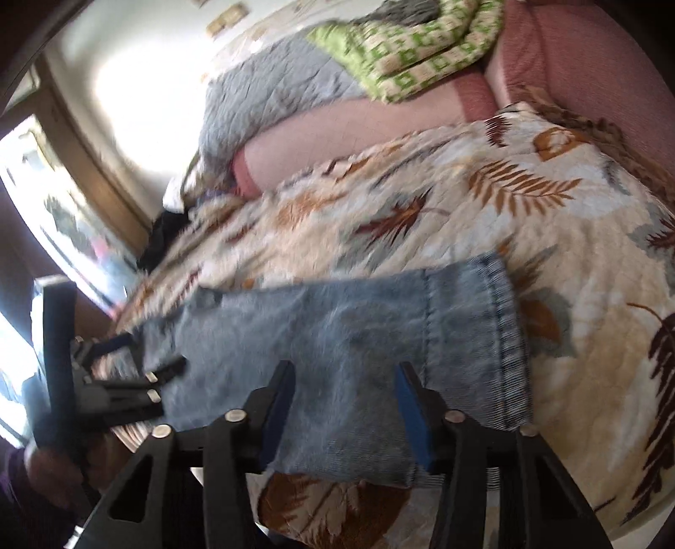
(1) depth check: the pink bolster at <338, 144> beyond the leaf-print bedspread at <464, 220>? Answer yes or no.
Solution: yes
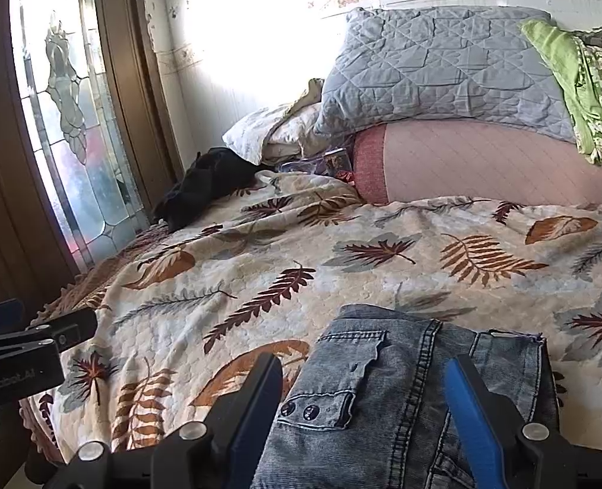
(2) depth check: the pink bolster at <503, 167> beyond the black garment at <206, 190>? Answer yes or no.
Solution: no
